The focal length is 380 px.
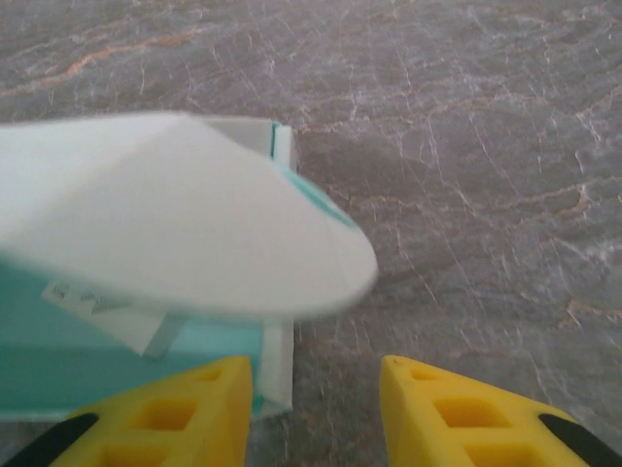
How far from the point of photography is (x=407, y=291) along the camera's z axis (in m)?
0.158

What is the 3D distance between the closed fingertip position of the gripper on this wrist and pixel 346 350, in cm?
5.9

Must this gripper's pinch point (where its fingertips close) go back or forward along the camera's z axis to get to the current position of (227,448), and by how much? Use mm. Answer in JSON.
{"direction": "back", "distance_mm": 20}

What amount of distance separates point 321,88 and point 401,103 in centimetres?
4.6

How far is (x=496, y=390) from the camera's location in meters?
0.072

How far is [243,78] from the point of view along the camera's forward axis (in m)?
0.224

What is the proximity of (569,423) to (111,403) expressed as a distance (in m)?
0.079

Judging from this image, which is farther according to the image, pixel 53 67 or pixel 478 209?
pixel 53 67

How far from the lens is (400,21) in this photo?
0.769 feet

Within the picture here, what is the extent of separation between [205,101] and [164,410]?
0.605ft

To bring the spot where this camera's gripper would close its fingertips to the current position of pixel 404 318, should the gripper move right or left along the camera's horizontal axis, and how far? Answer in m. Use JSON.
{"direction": "right", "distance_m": 0.036}

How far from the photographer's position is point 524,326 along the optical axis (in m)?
0.148

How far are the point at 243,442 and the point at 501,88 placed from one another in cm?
20.8

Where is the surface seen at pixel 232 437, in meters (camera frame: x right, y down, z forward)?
(-0.017, 0.042, 0.077)

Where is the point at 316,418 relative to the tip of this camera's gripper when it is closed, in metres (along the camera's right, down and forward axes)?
(0.000, 0.034, 0.047)

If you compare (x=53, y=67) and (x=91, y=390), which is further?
(x=53, y=67)

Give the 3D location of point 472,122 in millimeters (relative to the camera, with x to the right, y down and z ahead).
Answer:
(81, -56, 195)

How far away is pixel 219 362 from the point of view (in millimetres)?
86

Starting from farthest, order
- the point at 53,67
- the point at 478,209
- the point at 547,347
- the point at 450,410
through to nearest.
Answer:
the point at 53,67 → the point at 478,209 → the point at 547,347 → the point at 450,410

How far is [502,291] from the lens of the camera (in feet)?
0.508

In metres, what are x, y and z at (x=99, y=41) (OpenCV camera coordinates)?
(-0.144, -0.126, 0.251)

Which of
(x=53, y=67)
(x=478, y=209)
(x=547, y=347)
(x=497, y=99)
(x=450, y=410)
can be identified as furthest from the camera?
(x=53, y=67)

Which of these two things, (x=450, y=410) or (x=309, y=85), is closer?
(x=450, y=410)

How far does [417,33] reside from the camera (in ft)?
0.750

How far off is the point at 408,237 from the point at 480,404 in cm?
10.4

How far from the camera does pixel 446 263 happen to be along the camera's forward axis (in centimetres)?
16.2

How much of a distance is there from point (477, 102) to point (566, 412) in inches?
5.84
